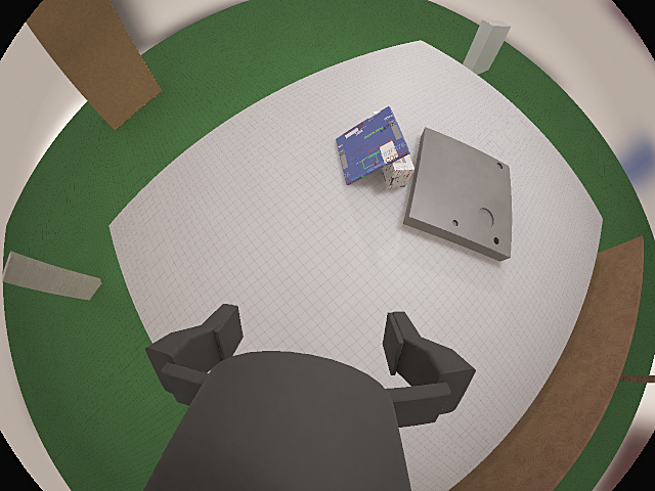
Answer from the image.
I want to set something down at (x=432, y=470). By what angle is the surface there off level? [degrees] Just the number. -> 0
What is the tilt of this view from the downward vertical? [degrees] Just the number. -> 16
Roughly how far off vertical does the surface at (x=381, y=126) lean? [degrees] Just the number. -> 49
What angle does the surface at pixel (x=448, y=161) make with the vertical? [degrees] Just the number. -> 90
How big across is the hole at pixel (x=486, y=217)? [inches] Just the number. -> 1.3
